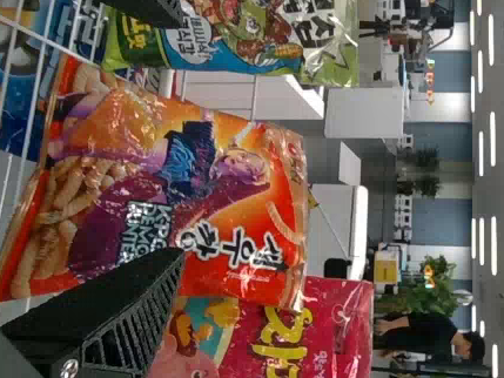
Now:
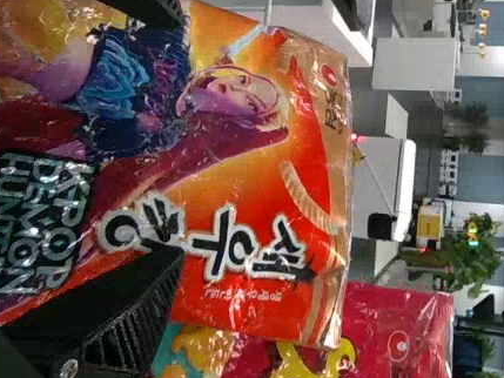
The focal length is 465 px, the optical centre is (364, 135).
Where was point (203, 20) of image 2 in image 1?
[221, 122]
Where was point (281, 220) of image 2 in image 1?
[268, 235]
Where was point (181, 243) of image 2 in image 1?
[216, 247]
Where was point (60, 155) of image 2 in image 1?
[155, 201]
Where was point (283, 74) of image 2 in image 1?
[266, 151]
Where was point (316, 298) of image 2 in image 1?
[288, 281]
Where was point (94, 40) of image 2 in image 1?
[167, 139]
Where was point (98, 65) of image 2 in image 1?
[169, 152]
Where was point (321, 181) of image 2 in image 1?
[289, 213]
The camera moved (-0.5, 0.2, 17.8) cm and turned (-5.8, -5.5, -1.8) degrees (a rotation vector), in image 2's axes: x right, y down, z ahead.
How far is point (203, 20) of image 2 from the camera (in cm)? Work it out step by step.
In image 1: (221, 122)
Lens distortion: small
Without the rotation = (221, 122) rotated by (5.8, 5.5, 1.8) degrees = (269, 72)
Disparity in x = 269 - 203 = 66 px
Pixels from centre = 269 - 364 = -95 px
Depth = (focal length · move right - pixels from centre · move ahead) / disparity = (465 · (-0.5) - (-95) · 17.8) / 66 = (-232.5 - (-1691)) / 66 = 1458.5 / 66 = 22.1 cm
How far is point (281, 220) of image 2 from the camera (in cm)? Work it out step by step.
In image 1: (268, 235)
Lens distortion: small
Without the rotation = (268, 235) rotated by (5.8, 5.5, 1.8) degrees = (313, 183)
Disparity in y = 183 - 220 = -37 px
Pixels from centre = 183 - 135 = 48 px
Depth = (focal length · move down - pixels from centre · move ahead) / disparity = (465 · 0.2 - 48 · 17.8) / (-37) = (93 - 854.4) / (-37) = -761.4 / (-37) = 20.6 cm
